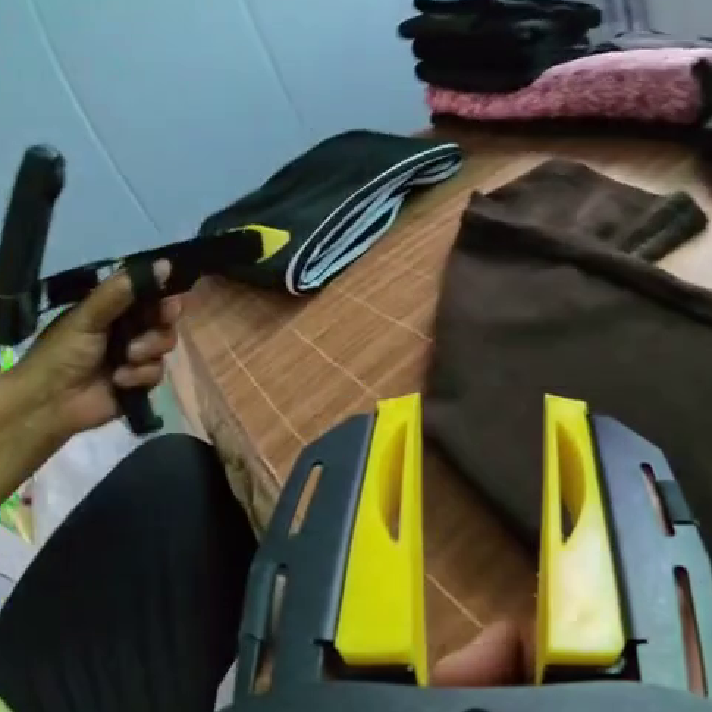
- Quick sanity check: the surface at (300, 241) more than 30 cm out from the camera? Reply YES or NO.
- YES
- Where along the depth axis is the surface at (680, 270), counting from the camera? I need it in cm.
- 28.2 cm
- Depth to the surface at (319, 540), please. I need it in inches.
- 3.0 in
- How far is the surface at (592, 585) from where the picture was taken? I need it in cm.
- 5.4 cm
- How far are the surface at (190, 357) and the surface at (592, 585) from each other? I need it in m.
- 0.548 m
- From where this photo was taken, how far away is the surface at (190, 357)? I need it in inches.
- 21.1 in
